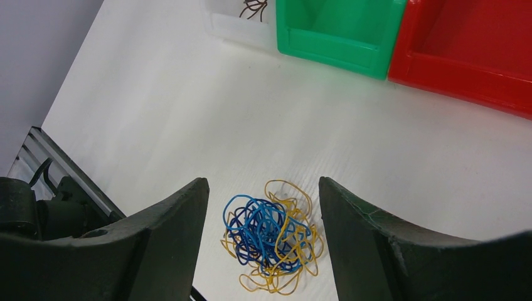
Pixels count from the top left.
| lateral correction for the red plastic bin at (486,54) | right |
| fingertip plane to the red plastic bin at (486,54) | 5 in |
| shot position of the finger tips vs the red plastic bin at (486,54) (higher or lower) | lower |
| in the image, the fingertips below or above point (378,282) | above |
